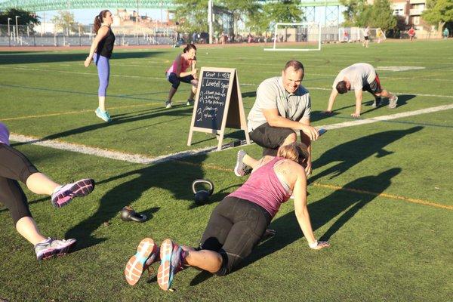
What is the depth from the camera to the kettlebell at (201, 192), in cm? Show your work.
Edge pixels: (202, 178), (202, 204)
True span across the line of sight: about 25.9 cm
Span in pixels = 204 - 178 = 26 px
Focal length: about 620 px
Depth = focal length * true span / span in pixels = 620 * 25.9 / 26 = 617.6 cm
